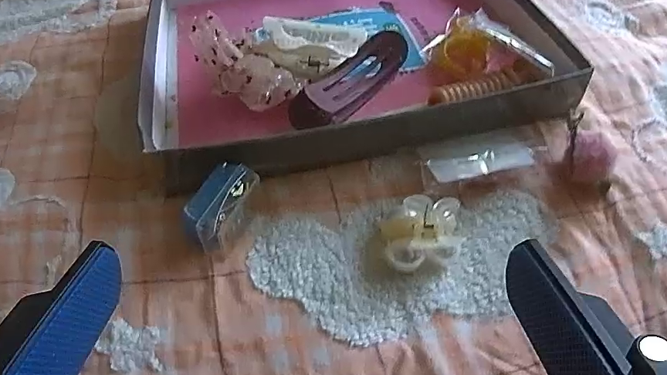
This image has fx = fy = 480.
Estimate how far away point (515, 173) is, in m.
0.284
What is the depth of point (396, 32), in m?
0.341
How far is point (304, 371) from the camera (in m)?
0.205
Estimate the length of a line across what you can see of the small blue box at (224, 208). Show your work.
Actual span ≈ 3.1 cm
Edge pixels: (199, 188), (245, 224)
Span in pixels = √((245 − 199)² + (224 − 188)²) = 58 px
